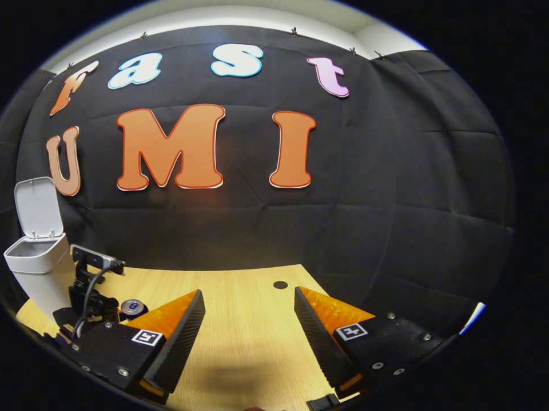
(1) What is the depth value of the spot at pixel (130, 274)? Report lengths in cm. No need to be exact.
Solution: 48
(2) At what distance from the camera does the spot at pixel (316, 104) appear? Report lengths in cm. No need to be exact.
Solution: 58
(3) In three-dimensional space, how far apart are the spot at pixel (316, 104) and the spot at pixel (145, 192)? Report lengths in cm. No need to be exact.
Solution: 69
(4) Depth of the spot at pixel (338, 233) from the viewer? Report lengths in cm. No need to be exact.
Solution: 73
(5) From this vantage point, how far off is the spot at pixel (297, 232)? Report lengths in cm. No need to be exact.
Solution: 68
